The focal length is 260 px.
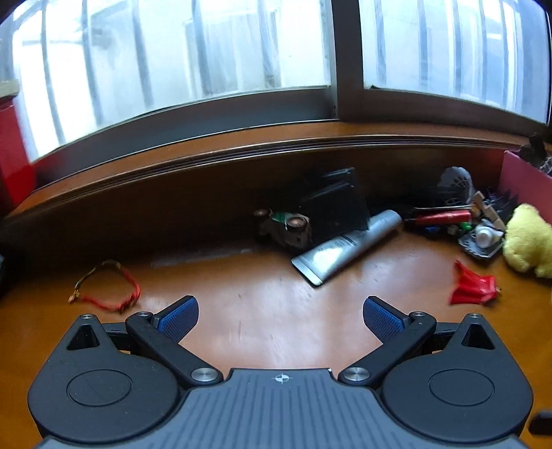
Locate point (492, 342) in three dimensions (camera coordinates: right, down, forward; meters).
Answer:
(0.070, 0.035, 0.060)

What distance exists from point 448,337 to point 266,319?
0.147 m

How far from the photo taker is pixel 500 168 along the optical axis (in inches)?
11.60

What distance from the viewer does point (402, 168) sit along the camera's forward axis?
0.929ft

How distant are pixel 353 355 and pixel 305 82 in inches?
18.07

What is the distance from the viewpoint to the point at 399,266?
0.234m

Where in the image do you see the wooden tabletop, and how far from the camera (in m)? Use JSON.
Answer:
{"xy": [269, 311], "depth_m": 0.206}

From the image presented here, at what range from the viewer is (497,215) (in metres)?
0.243

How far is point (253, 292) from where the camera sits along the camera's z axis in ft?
0.736

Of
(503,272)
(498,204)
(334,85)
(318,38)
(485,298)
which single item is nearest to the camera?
(485,298)

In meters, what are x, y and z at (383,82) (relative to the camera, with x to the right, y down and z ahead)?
(0.213, -0.327, 0.448)

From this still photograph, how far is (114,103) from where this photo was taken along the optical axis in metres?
0.378

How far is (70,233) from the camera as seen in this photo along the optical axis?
0.839ft

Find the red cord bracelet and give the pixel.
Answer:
(107, 294)

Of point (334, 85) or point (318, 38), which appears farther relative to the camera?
point (318, 38)

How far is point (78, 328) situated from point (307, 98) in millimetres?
387

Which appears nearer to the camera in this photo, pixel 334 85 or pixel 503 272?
pixel 503 272

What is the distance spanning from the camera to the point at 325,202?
0.250 metres

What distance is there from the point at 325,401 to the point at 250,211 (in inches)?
9.85
